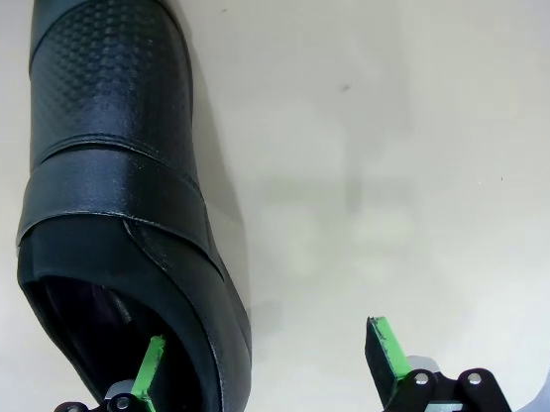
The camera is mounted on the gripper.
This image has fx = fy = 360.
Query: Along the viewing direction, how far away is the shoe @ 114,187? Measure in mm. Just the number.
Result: 99
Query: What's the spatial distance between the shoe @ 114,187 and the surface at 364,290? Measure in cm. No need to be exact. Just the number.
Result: 15
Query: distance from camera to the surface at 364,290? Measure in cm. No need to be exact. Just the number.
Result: 20
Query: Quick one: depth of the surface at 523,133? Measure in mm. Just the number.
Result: 175
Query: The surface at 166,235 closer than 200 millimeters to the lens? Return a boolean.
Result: True
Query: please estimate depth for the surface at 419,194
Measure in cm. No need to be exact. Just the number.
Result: 19
